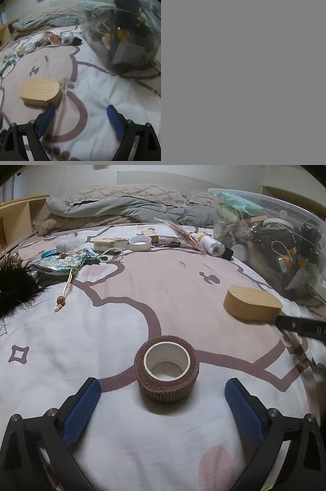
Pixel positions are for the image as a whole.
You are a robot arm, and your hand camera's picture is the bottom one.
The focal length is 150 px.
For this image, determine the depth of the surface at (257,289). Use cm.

17.5 centimetres.

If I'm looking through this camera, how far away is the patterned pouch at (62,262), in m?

0.208 metres.

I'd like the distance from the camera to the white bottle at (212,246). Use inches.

12.3 inches.

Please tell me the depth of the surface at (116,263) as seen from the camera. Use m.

0.247 metres.

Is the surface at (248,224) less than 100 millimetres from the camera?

No.

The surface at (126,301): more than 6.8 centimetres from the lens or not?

Yes.

